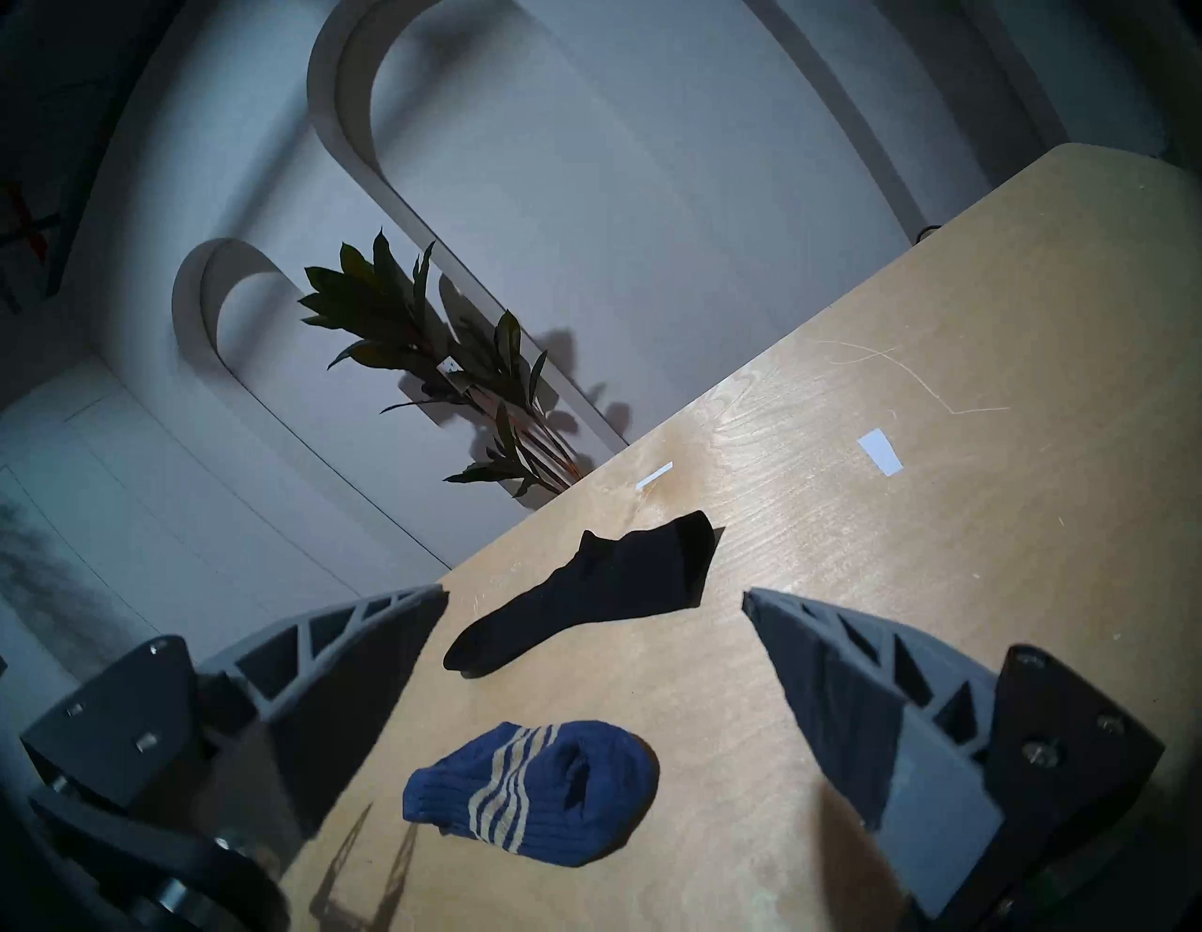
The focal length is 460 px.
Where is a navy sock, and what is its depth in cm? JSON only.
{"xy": [530, 791], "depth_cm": 23.8}
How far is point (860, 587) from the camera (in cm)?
20.5
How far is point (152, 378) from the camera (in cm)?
189.1
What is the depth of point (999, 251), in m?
0.29
